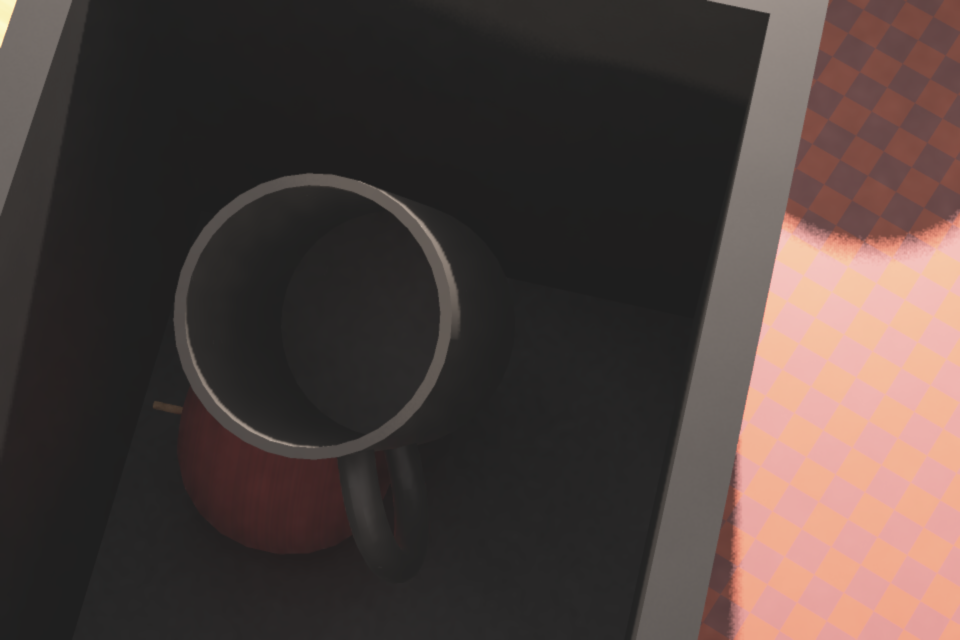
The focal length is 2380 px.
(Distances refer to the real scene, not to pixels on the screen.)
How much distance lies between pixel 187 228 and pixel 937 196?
0.847 feet

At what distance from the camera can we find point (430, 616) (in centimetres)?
76.7

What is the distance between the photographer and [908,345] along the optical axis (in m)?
0.804

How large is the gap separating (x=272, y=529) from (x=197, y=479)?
0.091ft

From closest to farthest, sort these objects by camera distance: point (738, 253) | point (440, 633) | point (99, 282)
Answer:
point (738, 253) < point (99, 282) < point (440, 633)

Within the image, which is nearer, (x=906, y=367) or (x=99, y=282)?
(x=99, y=282)

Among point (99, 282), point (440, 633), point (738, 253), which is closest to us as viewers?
point (738, 253)

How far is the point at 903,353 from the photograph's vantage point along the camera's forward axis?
803 millimetres

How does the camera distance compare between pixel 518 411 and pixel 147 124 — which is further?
pixel 518 411

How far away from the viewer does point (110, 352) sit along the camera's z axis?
72.9cm

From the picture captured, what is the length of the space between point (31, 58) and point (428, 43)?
11.8 cm

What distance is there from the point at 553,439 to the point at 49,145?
9.41 inches

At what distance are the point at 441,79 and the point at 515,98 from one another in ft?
0.072

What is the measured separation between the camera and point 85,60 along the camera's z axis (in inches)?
24.66

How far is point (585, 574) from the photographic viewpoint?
77.2cm

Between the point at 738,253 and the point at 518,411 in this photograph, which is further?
the point at 518,411

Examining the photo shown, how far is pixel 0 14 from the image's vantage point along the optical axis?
1527mm

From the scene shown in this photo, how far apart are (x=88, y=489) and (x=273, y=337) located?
0.086 m

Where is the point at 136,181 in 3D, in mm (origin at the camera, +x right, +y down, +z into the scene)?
(-103, -42, 713)

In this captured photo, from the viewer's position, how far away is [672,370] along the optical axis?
0.797 meters

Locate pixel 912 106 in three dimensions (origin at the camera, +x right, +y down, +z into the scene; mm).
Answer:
(152, -75, 836)

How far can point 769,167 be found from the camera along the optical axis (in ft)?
1.922

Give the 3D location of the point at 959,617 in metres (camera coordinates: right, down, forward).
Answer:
(0.155, 0.096, 0.771)
